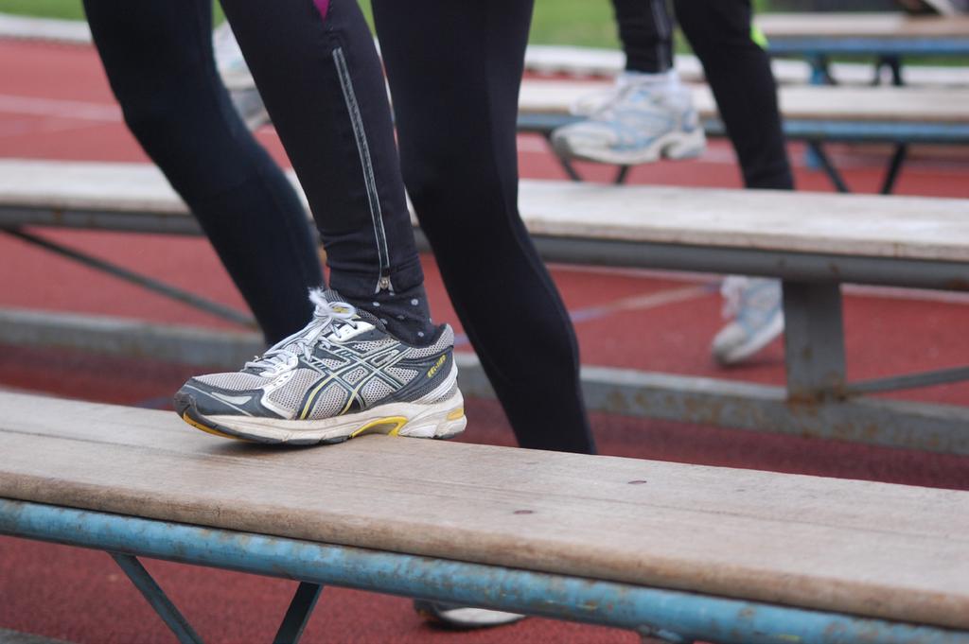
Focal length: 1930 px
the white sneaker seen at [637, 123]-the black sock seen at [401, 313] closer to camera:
black sock
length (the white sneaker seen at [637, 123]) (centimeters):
22
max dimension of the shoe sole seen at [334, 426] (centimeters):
27
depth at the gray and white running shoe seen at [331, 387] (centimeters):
185
